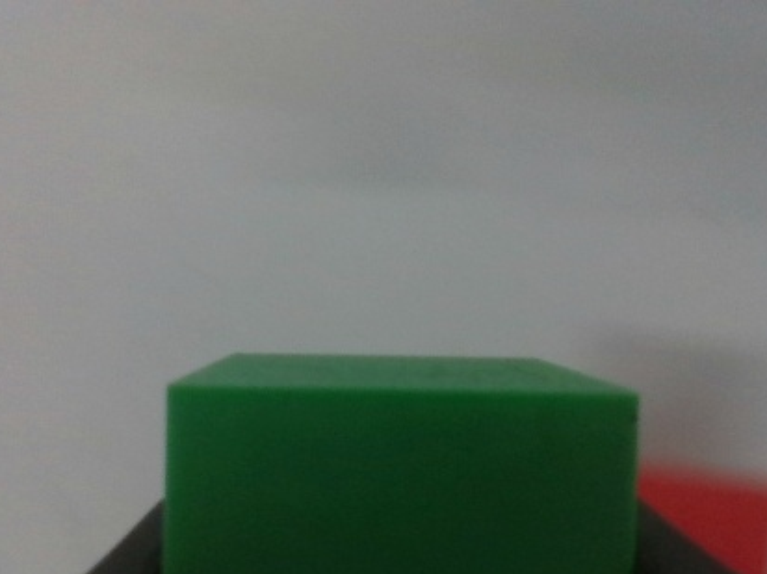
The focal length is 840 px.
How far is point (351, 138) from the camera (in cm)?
27.5
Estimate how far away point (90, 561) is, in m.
0.254
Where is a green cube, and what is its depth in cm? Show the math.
Location: (402, 511)
Opposite edges: (166, 511), (636, 511)
Apparent size = 636 - 166 = 470 px
Real size ~ 5.4 cm
Distance from the camera = focal length * real size / apparent size = 840 * 5.4 / 470 = 9.7 cm
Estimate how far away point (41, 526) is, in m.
0.254
